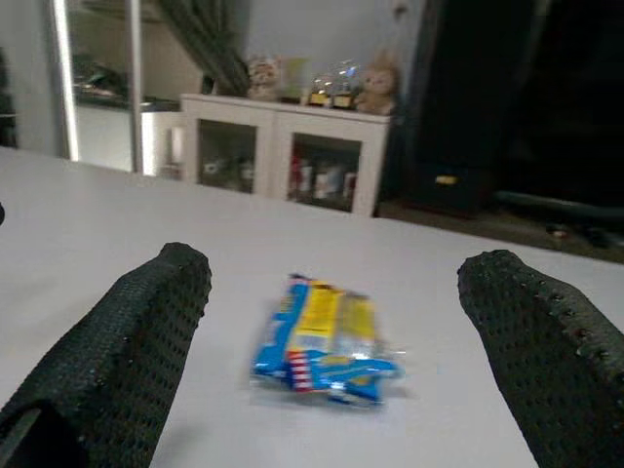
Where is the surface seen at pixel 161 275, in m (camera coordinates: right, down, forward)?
(-0.031, 0.009, 0.079)

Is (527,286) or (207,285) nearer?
(527,286)

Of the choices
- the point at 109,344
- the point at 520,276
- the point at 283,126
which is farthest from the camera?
the point at 283,126

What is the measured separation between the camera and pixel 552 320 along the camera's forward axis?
7.0cm

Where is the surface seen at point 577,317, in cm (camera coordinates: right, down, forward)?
(4.5, 1.5, 6.8)

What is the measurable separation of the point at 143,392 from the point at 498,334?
7.3 cm

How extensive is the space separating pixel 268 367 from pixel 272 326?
46 mm

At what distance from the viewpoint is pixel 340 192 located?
1.310 m

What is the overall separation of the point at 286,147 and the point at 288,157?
31mm

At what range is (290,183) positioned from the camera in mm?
1279

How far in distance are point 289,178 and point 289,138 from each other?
0.419 feet

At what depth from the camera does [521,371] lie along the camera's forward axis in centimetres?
7.9

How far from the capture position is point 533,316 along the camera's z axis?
0.076 meters

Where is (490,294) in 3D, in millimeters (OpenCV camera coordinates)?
(40, 14, 90)

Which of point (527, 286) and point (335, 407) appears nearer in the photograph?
point (527, 286)

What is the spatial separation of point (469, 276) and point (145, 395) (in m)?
0.077

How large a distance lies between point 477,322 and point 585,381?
1.37 inches

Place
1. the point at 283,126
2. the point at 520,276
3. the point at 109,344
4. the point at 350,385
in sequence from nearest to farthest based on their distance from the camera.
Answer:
the point at 109,344 < the point at 520,276 < the point at 350,385 < the point at 283,126

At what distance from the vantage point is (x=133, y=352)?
0.064 m

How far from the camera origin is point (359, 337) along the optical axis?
0.333m

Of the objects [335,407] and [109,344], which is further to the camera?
[335,407]

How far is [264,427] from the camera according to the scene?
0.273 meters

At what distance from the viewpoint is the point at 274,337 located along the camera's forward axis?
1.072 ft
